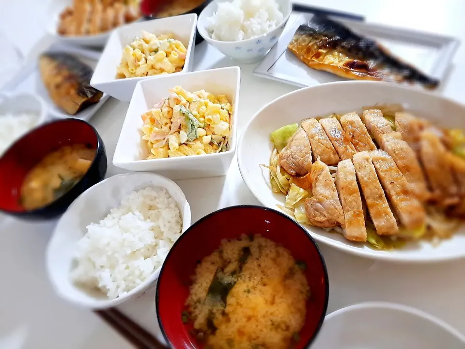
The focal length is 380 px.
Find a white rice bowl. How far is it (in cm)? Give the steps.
Pixel: (128, 243)
Endpoints: (82, 286), (173, 198)
Size in pixels = √((173 − 82)² + (286 − 198)²) = 127 px
Real size ≈ 8.9 cm
Depth = focal length × real size ÷ size in pixels = 380 × 8.9 ÷ 127 = 26.6 cm
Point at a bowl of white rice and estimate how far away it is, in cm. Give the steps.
Pixel: (116, 239)
Endpoints: (57, 293), (176, 183)
Size in pixels = √((176 − 57)² + (293 − 183)²) = 162 px
Real size ≈ 11.6 cm
Depth = focal length × real size ÷ size in pixels = 380 × 11.6 ÷ 162 = 27.2 cm
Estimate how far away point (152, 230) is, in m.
0.283
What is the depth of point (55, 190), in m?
0.283
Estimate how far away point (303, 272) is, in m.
0.250
